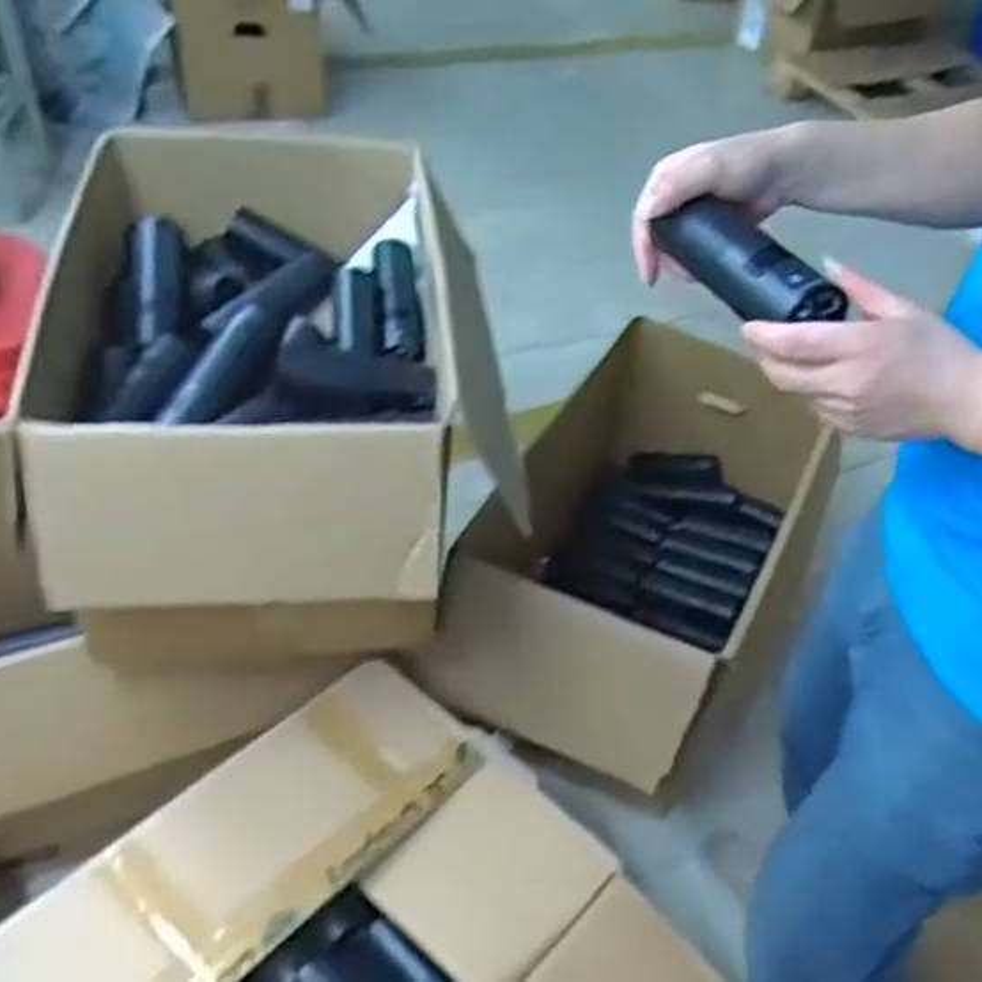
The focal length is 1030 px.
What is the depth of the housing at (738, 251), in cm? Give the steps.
Opposite edges: (690, 200), (843, 321)
Real size ≈ 13.0 cm
Size in pixels = √((843 - 690)² + (321 - 200)²) = 195 px
Distance from the camera = focal length · real size / size in pixels = 1030 · 13.0 / 195 = 68.7 cm
